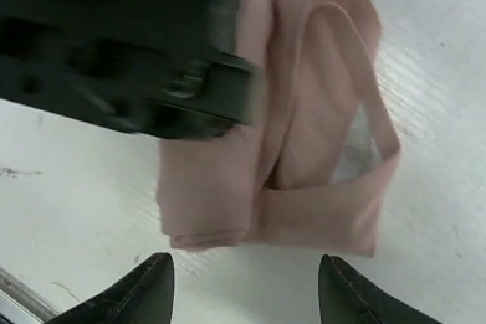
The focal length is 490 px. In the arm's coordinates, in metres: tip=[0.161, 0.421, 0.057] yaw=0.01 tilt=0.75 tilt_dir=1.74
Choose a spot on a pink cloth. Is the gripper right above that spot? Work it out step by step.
Pink cloth: at (257, 184)
Spot straight below the gripper: (248, 238)
Offset right in the picture: about 0.001 m
Offset up in the picture: about 0.017 m
Picture right, in the arm's axes = (cos(yaw), sin(yaw)) = (cos(0.01), sin(0.01)) = (1.000, 0.010)
Picture up, in the arm's axes = (-sin(yaw), cos(yaw)) = (-0.010, 1.000)
Move = offset right * picture right + offset up * picture up = 0.001 * (1.000, 0.010) + 0.017 * (-0.010, 1.000) = (0.001, 0.017) m
Goal = tip + move = (0.161, 0.421) + (0.001, 0.017) = (0.162, 0.438) m
Distance to move = sqrt(0.001^2 + 0.017^2) = 0.017 m
Lined up (within 0.02 m)? 0.017 < 0.02, so yes
